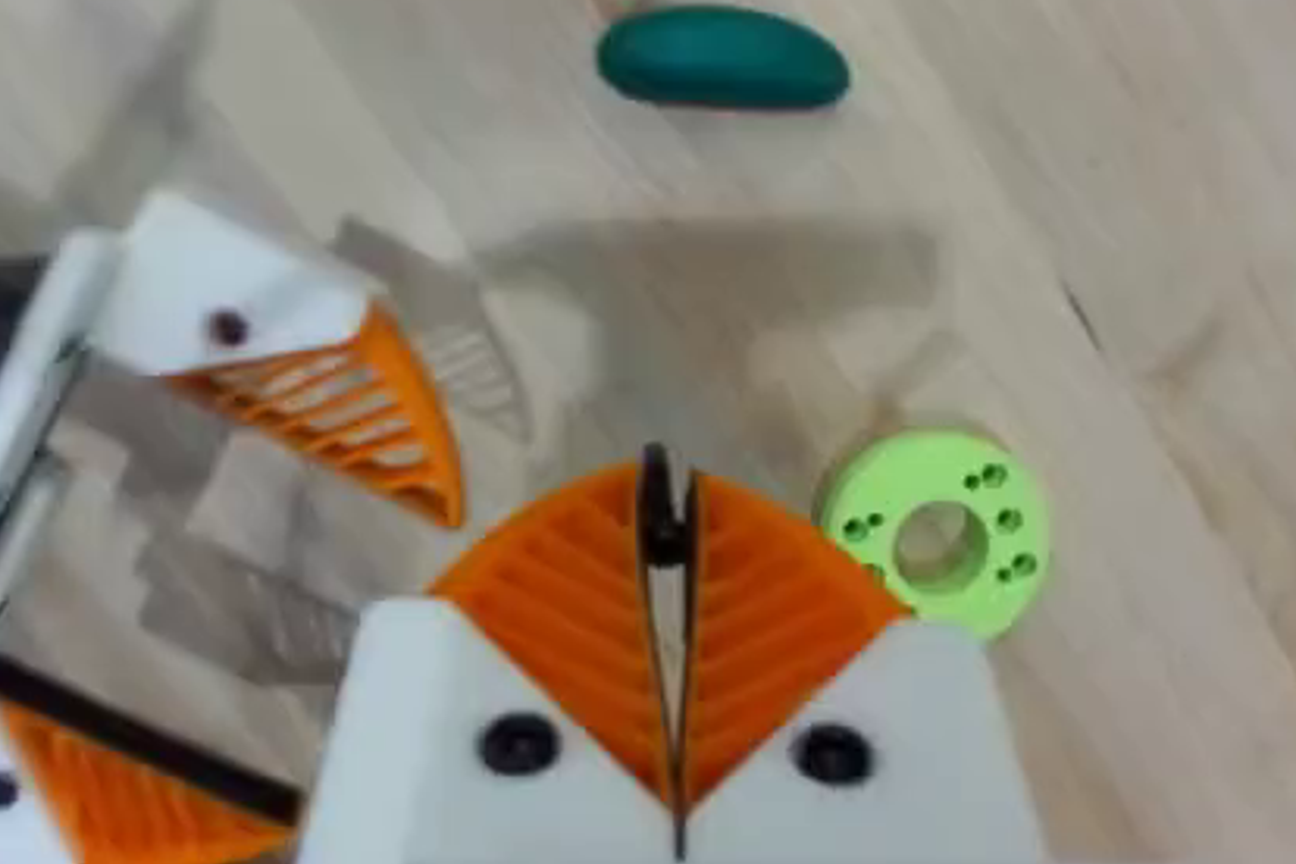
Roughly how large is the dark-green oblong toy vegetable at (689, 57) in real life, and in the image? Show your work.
True size ≈ 8.7 cm
Endpoints: (599, 57), (843, 57)
Size in the image = 843 - 599 = 244 px
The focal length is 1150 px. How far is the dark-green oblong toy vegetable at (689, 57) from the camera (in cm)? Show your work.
Depth = focal length * true size / size in the image = 1150 * 8.7 / 244 = 41.0 cm
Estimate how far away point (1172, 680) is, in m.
0.482
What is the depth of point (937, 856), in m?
0.119
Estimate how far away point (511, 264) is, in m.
0.435
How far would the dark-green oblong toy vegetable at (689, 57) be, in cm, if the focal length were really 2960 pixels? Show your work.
Depth = focal length * true size / size in the image = 2960 * 8.7 / 244 = 105.5 cm
